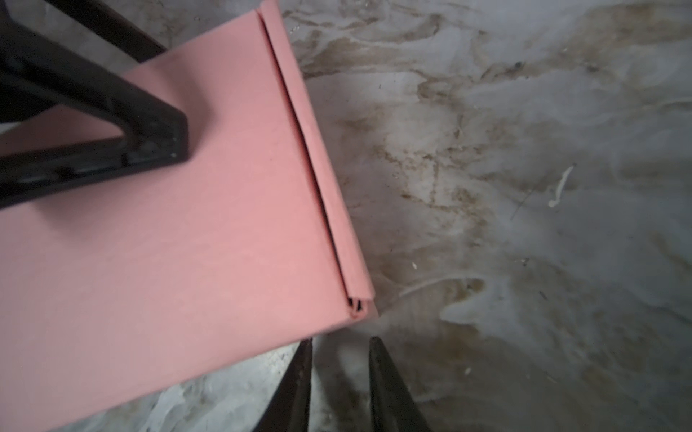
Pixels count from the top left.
> Of point column 593, row 230 and point column 191, row 365, which has the smaller depth?
point column 191, row 365
> Of point column 221, row 123 and point column 350, row 82, which has the smaller depth?
point column 221, row 123
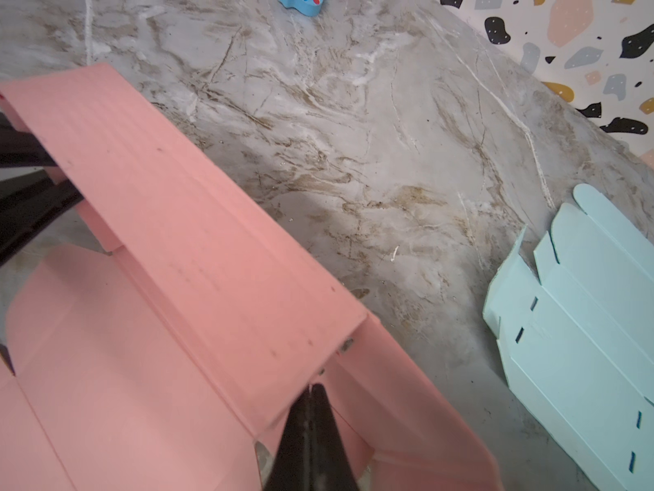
> Of point column 279, row 74 and point column 77, row 410, which has the smaller depth?
point column 77, row 410
> Of point column 267, row 229 and point column 86, row 386, which has the smaller depth?
point column 267, row 229
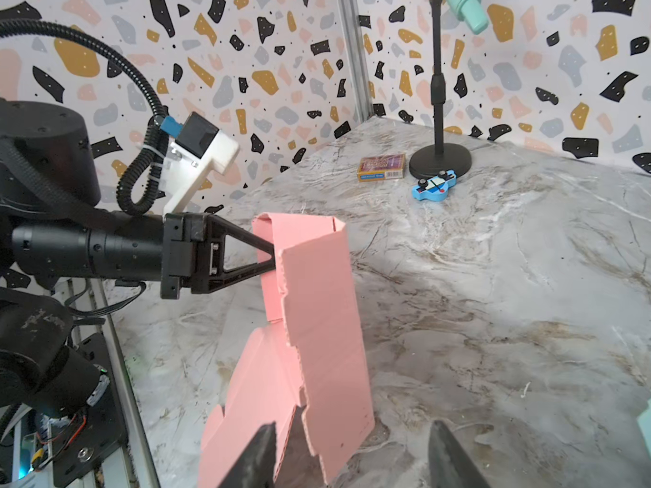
> Of point column 315, row 93 and point column 513, row 312, which has the smaller depth?
point column 513, row 312
> Of point column 20, row 391 and point column 411, row 44, which has the smaller depth?
point column 20, row 391
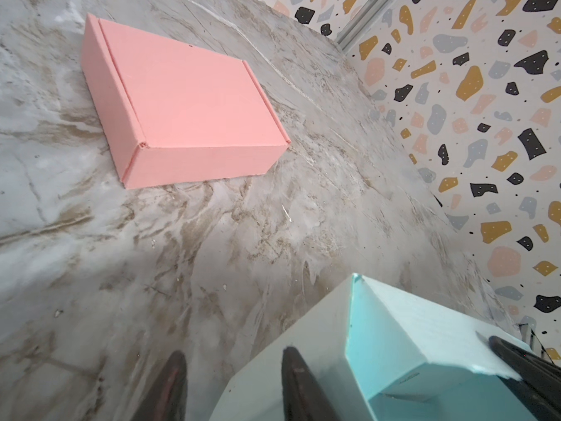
> Of point column 85, row 196 and point column 240, row 75, which has the smaller depth?
point column 85, row 196
> Of point column 3, row 254 and point column 254, row 201, which has the smaller depth?
point column 3, row 254
